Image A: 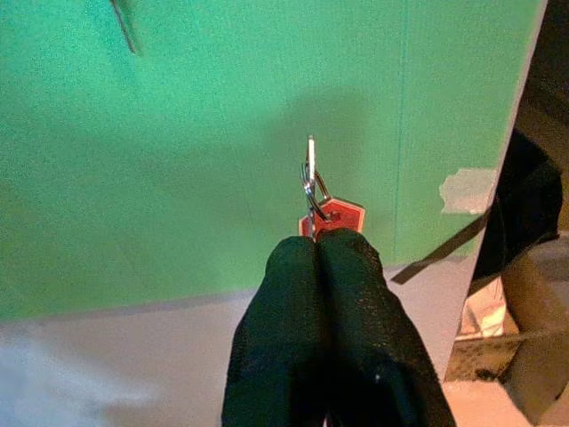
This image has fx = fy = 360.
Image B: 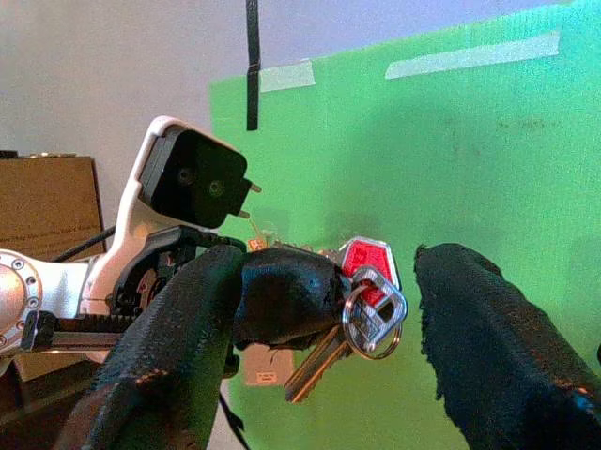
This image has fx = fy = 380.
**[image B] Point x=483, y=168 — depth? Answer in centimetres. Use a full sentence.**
Seen from the camera, point x=483, y=168 lies at a depth of 25 cm.

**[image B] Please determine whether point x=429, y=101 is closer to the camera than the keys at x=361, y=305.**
No

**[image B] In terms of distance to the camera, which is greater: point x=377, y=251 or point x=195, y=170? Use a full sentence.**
Between point x=377, y=251 and point x=195, y=170, the more distant from the lens is point x=195, y=170.

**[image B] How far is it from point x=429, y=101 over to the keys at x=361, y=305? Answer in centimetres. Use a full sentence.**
The 3D distance between point x=429, y=101 and the keys at x=361, y=305 comes to 21 cm.

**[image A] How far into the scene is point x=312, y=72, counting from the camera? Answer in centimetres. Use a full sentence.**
The distance between the lens and point x=312, y=72 is 22 cm.

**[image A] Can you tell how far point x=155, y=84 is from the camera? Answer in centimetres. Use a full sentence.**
The camera depth at point x=155, y=84 is 22 cm.

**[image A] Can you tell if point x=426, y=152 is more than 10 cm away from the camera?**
Yes

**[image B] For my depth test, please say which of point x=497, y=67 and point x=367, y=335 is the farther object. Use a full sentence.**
Between point x=497, y=67 and point x=367, y=335, the more distant from the lens is point x=497, y=67.

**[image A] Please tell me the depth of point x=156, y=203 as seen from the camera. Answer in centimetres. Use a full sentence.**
The camera depth at point x=156, y=203 is 27 cm.

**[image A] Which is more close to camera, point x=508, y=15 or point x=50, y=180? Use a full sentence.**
Of the two, point x=508, y=15 and point x=50, y=180, the one nearest the camera is point x=508, y=15.

